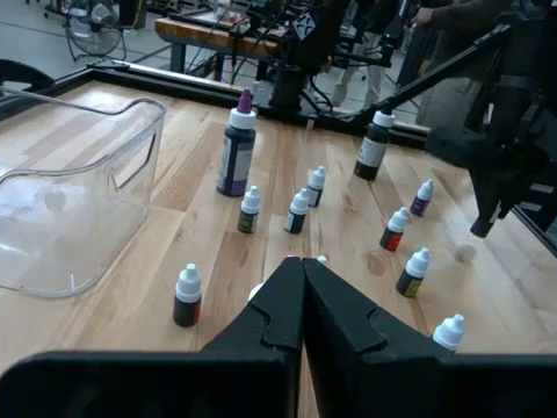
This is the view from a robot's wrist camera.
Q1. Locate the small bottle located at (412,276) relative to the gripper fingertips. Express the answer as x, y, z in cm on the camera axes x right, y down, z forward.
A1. [11.4, 3.8, 22.2]

